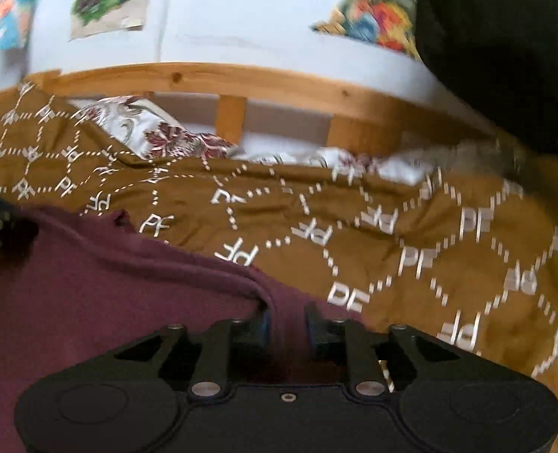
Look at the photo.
Would you say the brown quilt at x=435, y=245 lies more than 0.1 metres from where the camera is? -> Yes
Figure out whether pixel x=334, y=446 or pixel x=331, y=198 is nearer the camera. -> pixel x=334, y=446
hey which is further back, pixel x=299, y=190 or pixel x=501, y=250 -> pixel x=299, y=190
distance camera pixel x=402, y=116
I need it in meters. Just the number. -> 0.393
Give the depth of pixel x=396, y=343 relative to the camera. I need it in meters. Just the number. -> 0.075
I'm wondering how far the brown quilt at x=435, y=245 is from pixel x=396, y=343. I need it in meters. Just the number. -> 0.185
